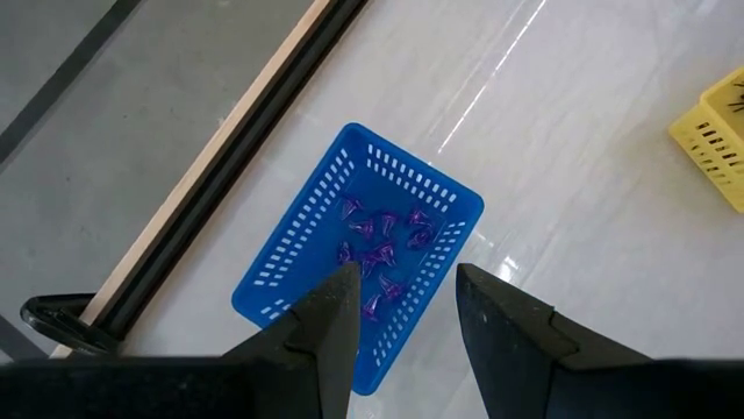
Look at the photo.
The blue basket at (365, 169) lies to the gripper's left.
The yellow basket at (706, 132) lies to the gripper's right.
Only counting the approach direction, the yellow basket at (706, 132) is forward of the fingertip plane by 183 millimetres.
